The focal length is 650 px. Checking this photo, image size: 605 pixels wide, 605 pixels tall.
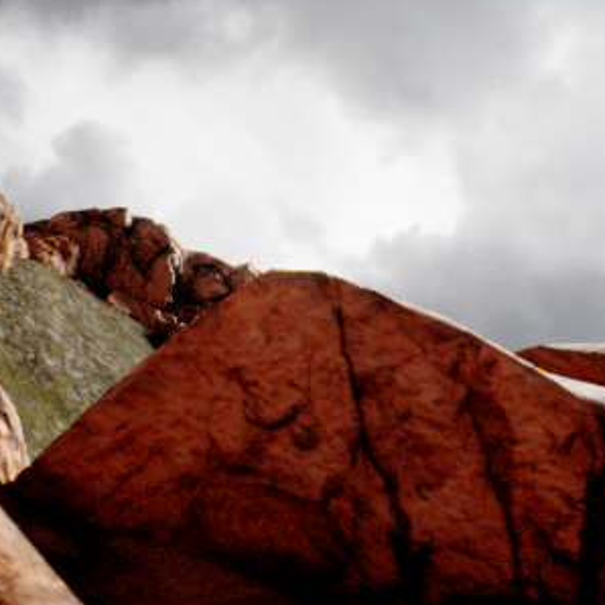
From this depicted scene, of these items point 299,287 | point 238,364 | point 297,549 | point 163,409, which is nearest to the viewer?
point 297,549

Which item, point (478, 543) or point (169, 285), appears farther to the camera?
point (169, 285)

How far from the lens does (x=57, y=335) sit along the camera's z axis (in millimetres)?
48442

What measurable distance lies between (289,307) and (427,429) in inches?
232

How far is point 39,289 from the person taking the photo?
53.5 metres

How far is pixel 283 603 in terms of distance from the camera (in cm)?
1399

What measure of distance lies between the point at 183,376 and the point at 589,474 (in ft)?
38.4

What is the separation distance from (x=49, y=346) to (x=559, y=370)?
33160 mm

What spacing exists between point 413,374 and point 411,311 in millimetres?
2659

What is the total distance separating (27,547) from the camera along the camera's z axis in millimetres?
11796

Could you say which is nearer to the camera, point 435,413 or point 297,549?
point 297,549

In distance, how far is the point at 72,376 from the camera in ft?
148

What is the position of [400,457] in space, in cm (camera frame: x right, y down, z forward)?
(278, 436, 2024)

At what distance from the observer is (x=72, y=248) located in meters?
64.1

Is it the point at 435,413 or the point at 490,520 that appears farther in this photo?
the point at 435,413

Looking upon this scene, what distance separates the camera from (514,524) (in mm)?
18778

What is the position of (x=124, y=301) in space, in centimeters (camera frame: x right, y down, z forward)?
(-1873, -36, 6734)

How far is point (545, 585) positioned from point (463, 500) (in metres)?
2.60

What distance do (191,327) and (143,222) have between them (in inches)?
2202

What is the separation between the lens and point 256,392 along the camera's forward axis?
20.9 meters

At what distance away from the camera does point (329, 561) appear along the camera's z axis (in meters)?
18.5

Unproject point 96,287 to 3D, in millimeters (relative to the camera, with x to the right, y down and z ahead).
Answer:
(-21524, -1794, 66356)

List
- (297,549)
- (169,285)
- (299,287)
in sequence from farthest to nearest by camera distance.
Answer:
(169,285) → (299,287) → (297,549)
